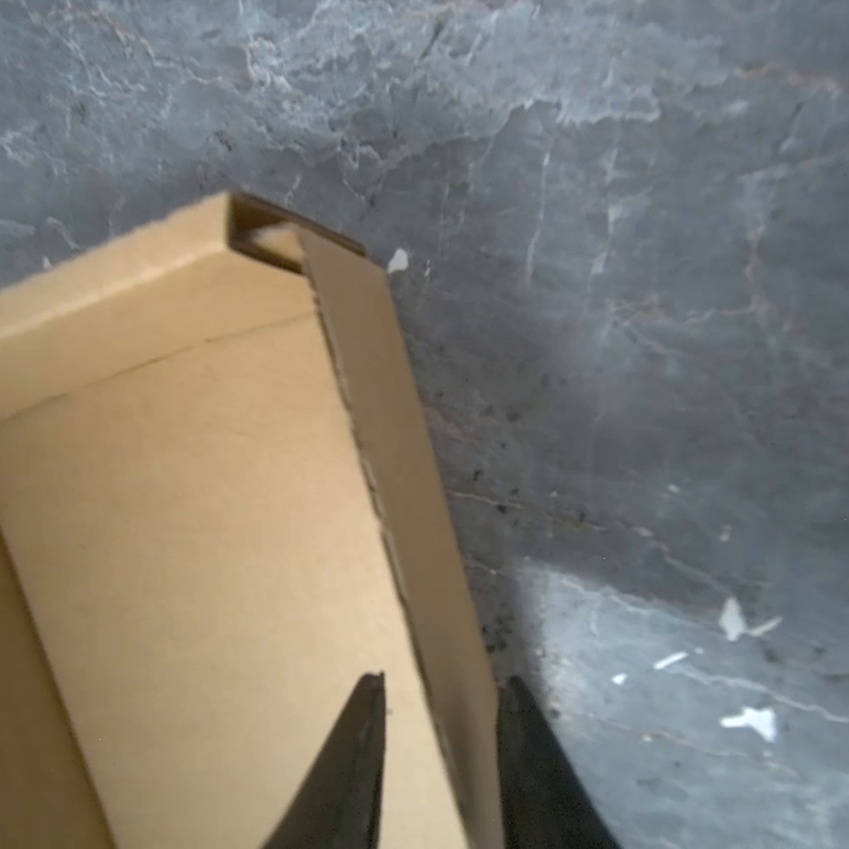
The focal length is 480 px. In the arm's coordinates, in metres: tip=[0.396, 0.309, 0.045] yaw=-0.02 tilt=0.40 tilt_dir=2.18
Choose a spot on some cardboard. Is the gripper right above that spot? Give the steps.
Cardboard: at (124, 526)
Where the gripper would land: (449, 697)
Offset right in the picture: about -0.107 m
Offset up in the picture: about 0.015 m
Picture right, in the arm's axes = (cos(yaw), sin(yaw)) = (cos(-0.02), sin(-0.02)) = (1.000, -0.020)
Picture up, in the arm's axes = (-sin(yaw), cos(yaw)) = (0.020, 1.000)
Move = offset right * picture right + offset up * picture up = -0.107 * (1.000, -0.020) + 0.015 * (0.020, 1.000) = (-0.107, 0.017) m
Target = tip + move = (0.396, 0.309) + (-0.107, 0.017) = (0.289, 0.326) m
Length of the move = sqrt((-0.107)^2 + 0.017^2) = 0.108 m
Lined up (within 0.02 m)? 0.108 >= 0.02, so no
